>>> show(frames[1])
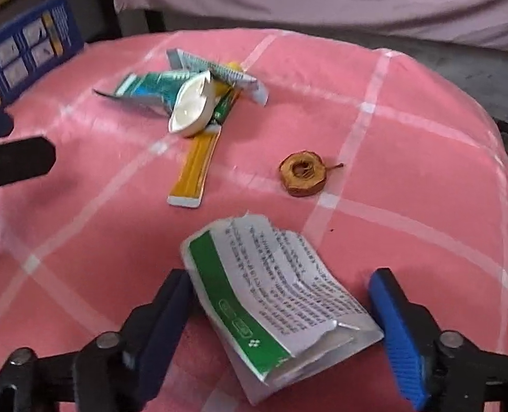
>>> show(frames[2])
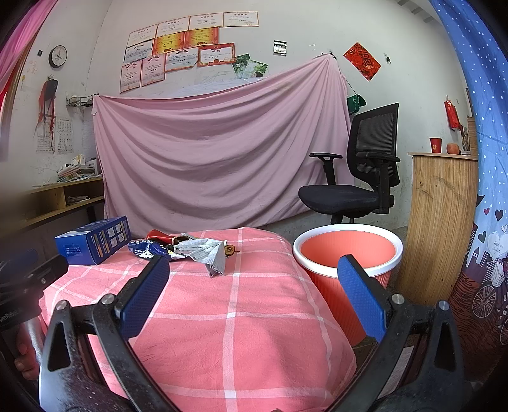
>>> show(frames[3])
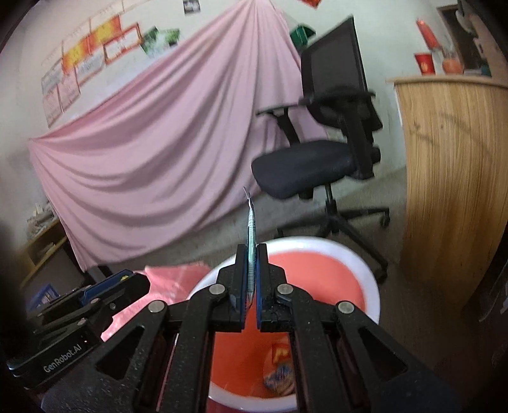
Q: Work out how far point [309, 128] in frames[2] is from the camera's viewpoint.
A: Roughly 122.0 cm
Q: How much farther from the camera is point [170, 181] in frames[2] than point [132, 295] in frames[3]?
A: 110.1 cm
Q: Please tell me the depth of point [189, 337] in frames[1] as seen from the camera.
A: Roughly 10.8 cm
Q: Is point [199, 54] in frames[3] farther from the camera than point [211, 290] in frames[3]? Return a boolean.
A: True
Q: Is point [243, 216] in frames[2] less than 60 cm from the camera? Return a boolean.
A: False
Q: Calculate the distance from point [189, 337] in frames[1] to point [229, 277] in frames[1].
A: Roughly 2.7 cm
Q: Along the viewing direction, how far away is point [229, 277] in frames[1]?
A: Roughly 11.3 cm
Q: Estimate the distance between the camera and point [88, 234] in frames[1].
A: Roughly 13.9 cm
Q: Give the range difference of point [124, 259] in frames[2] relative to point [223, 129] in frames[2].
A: Roughly -85.2 cm
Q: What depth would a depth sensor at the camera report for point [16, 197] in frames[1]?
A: Roughly 15.6 cm
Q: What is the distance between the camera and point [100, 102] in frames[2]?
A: Roughly 101.4 cm
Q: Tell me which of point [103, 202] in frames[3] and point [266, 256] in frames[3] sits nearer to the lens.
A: Point [266, 256] in frames[3]
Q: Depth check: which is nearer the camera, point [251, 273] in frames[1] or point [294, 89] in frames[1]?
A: Point [251, 273] in frames[1]
